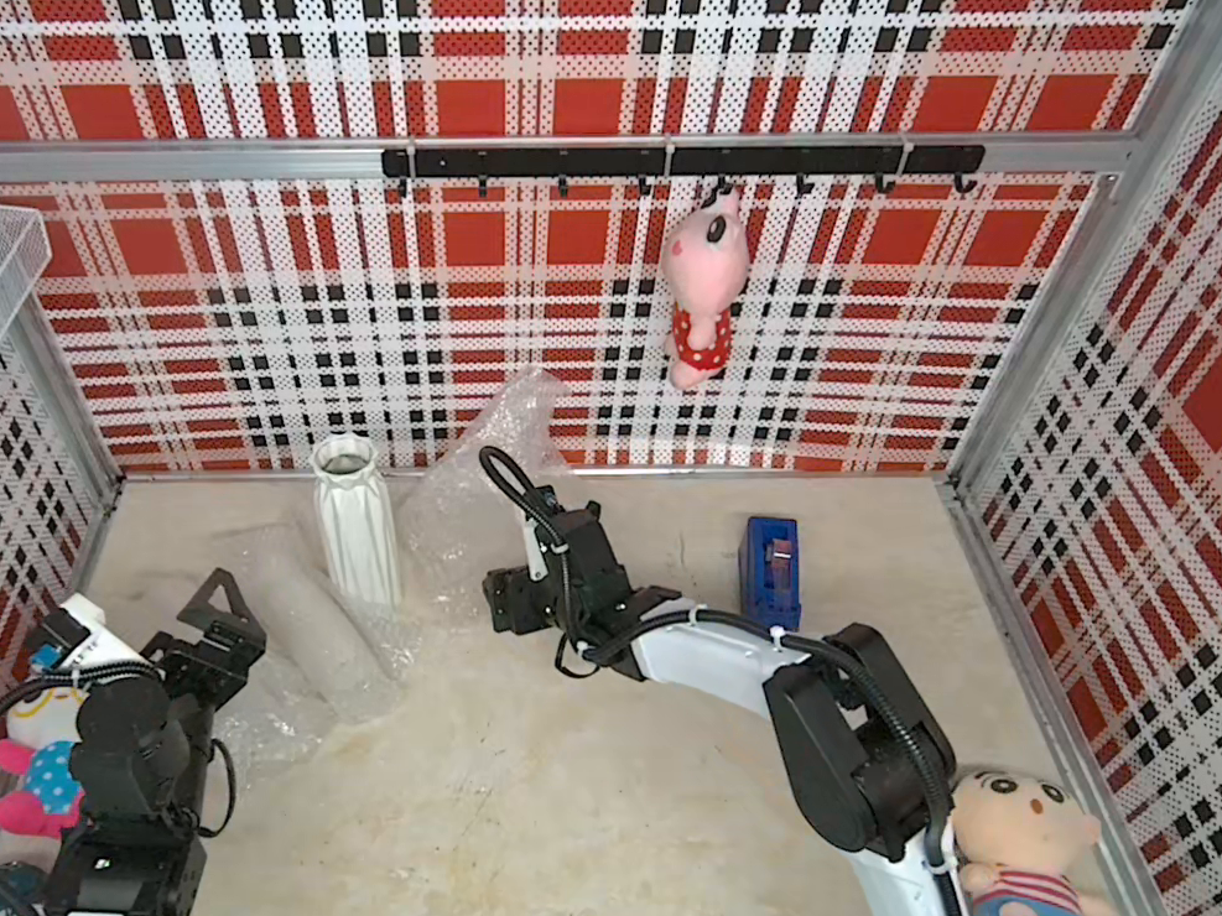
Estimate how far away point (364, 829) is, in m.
0.93
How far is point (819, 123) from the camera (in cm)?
91.1
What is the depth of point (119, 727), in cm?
56.7
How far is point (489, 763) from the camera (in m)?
0.98
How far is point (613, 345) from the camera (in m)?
1.14
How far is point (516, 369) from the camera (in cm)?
116.9
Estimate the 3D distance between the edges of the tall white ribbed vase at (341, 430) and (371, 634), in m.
0.23
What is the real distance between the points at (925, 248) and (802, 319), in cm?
15.0
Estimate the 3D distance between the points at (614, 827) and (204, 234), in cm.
77.3
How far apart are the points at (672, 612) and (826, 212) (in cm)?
53.2
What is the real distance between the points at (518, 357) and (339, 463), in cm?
31.4
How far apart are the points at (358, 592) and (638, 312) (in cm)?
47.6
